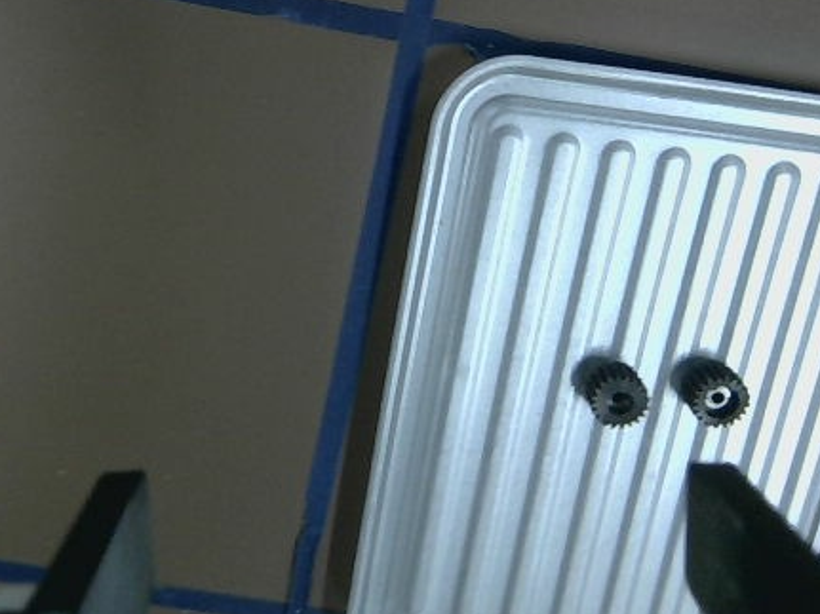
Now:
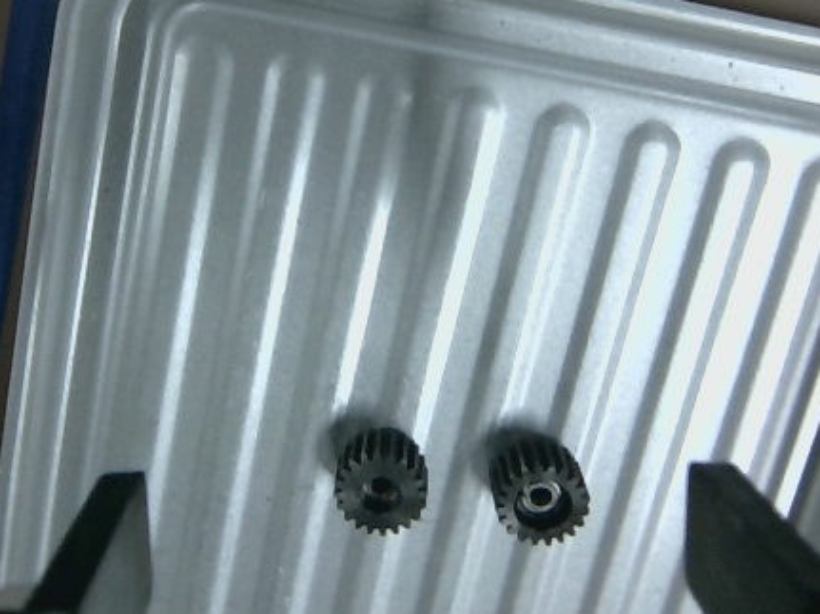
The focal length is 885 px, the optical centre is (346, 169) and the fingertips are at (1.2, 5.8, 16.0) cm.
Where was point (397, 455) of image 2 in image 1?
[627, 378]
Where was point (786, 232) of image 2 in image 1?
out of view
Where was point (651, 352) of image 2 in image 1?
[782, 304]
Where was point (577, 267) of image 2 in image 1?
[736, 253]
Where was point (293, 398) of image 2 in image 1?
[557, 347]
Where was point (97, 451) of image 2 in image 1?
[432, 388]
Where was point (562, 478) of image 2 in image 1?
[731, 385]
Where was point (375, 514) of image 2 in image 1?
[617, 415]
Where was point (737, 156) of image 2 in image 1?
out of view
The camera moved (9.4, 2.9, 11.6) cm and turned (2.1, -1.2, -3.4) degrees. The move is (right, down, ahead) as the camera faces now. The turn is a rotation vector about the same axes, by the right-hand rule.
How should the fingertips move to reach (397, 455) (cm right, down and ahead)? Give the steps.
Same point in image 1: (627, 378)
Lens distortion: small
Without the rotation = (627, 378) rotated by (-2.1, 1.2, 3.4) degrees = (636, 431)
Shift in x = 636 - 397 = 239 px
Pixels from centre = 636 - 346 = 290 px
Depth = (focal length · move right - pixels from centre · move ahead) / shift = (885 · 9.4 - 290 · 11.6) / 239 = (8319 - 3364) / 239 = 4955 / 239 = 20.7 cm
Right of the camera = (x - centre x) · depth / focal length = (397 - 346) · 20.7 / 885 = 1.2 cm
Down from the camera = (y - centre y) · depth / focal length = (455 - 169) · 20.7 / 885 = 6.7 cm
From the fingertips = (right, down, depth) - fingertips = (1.2, 6.7, 20.7) - (1.2, 5.8, 16.0) = (0.0, 0.9, 4.7) cm
Is that point where the fingertips would close? no
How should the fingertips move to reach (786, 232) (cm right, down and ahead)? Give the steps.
Same point in image 1: out of view, so can't triangulate
Depth ≈ 20.0 cm
Right of the camera = (x - centre x) · depth / focal length = (786 - 346) · 20.0 / 885 = 9.9 cm
Down from the camera = (y - centre y) · depth / focal length = (232 - 169) · 20.0 / 885 = 1.4 cm
From the fingertips = (right, down, depth) - fingertips = (9.9, 1.4, 20.0) - (1.2, 5.8, 16.0) = (8.7, -4.4, 4.0) cm
Is that point where the fingertips would close? no
